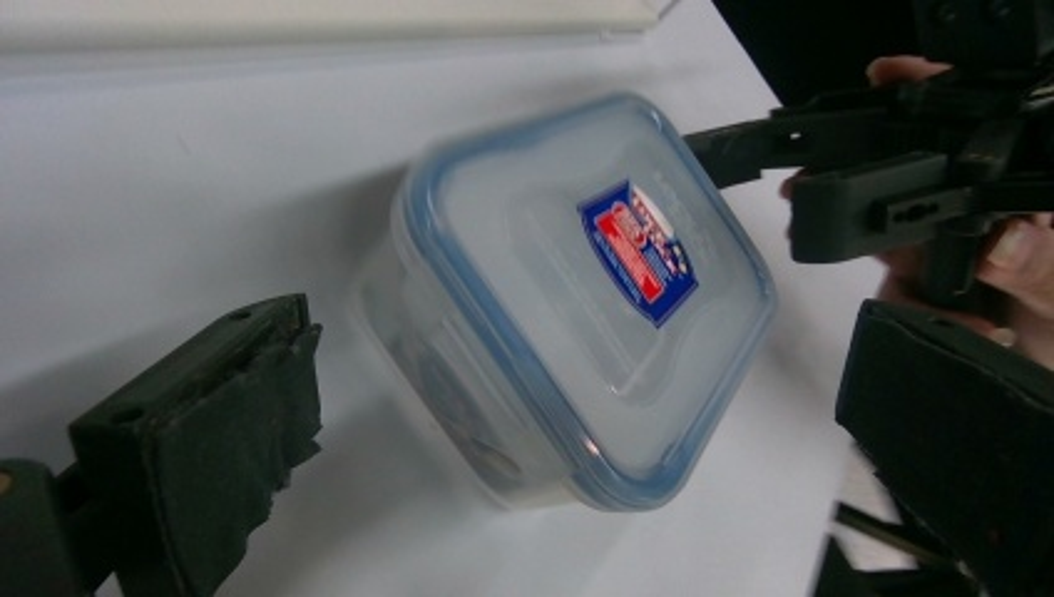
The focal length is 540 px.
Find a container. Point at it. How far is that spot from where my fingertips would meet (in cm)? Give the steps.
Where the fingertips would meet: at (573, 334), depth ≈ 11.4 cm
Container: at (568, 297), depth ≈ 12.2 cm
Forward = object depth - fingertip depth = 12.2 - 11.4 = 0.8 cm
Right of the fingertips ≈ 0.0 cm
Down from the fingertips ≈ -0.8 cm
Straight-line distance = √(forward² + right² + down²) = √(0.8² + 0.0² + (-0.8)²) = 1.1 cm
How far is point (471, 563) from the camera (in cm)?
13.5
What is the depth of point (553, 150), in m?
0.141
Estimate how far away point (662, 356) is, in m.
0.133
